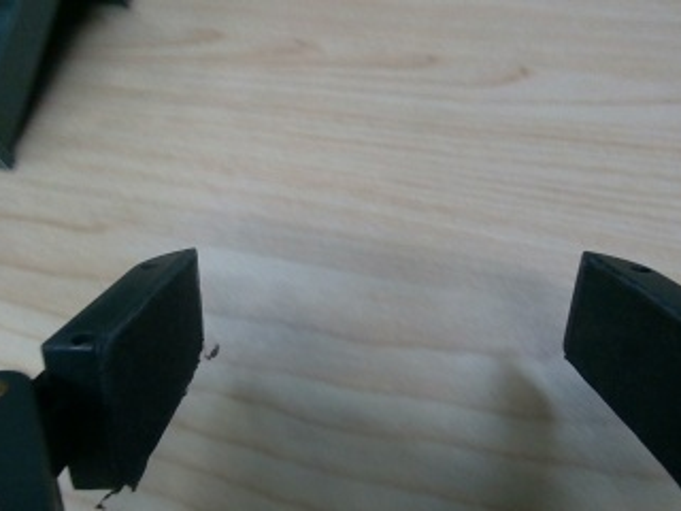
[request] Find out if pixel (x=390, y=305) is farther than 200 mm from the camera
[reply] No
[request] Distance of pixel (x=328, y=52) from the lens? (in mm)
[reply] That's 174 mm.
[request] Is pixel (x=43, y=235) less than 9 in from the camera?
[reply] Yes
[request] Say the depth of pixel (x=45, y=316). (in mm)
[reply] 120 mm.
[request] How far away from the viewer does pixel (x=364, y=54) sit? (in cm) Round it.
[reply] Maybe 17 cm.
